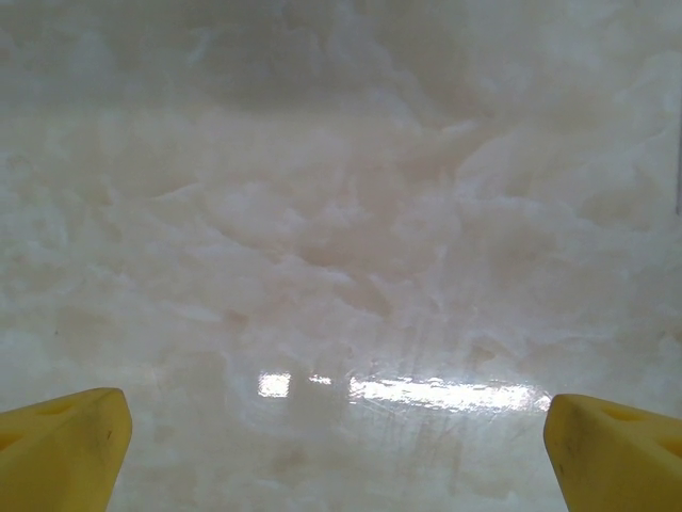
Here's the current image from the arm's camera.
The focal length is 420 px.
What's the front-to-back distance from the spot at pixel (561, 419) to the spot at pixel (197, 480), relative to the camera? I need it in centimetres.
14.2 cm
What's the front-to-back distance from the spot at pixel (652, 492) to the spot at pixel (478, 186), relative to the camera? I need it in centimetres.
12.4 cm
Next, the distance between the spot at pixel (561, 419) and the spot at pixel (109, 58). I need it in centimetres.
21.4 cm
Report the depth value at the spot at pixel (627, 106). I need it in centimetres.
17.7 cm
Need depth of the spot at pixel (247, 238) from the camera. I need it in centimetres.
19.8 cm
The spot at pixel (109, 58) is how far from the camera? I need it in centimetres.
18.3 cm
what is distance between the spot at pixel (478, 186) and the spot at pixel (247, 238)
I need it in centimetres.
10.9 cm
